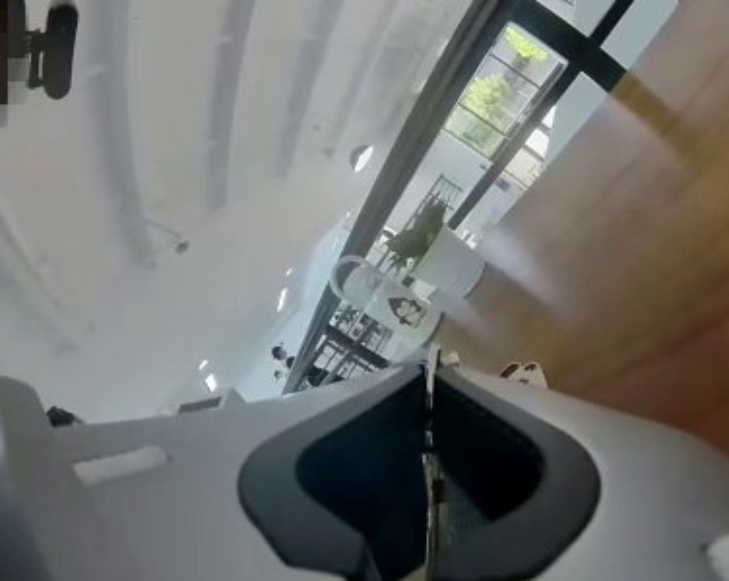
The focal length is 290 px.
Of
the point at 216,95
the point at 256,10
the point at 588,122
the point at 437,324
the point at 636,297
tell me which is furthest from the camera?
the point at 216,95

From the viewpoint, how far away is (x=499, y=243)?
44.3 cm

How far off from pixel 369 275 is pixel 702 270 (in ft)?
1.550

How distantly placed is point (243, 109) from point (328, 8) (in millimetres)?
1843

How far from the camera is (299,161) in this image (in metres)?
5.238

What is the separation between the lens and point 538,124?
47.4 centimetres

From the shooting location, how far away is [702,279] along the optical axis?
0.088 meters

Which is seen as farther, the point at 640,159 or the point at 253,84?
the point at 253,84

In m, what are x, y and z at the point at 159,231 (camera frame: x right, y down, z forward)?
(-2.740, -0.656, 3.633)

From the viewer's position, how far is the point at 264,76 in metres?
3.252

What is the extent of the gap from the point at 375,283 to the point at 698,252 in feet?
1.513

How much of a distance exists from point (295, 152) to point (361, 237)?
4813 millimetres

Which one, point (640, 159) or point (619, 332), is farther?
point (640, 159)

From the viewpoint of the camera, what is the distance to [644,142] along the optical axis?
0.165 meters

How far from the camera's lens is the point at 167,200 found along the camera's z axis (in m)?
3.497

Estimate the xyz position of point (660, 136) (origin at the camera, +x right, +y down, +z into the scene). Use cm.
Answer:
(24.6, -12.0, 14.6)

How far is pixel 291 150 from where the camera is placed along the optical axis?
482.6cm

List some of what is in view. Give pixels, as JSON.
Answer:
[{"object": "clip", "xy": [429, 516]}]
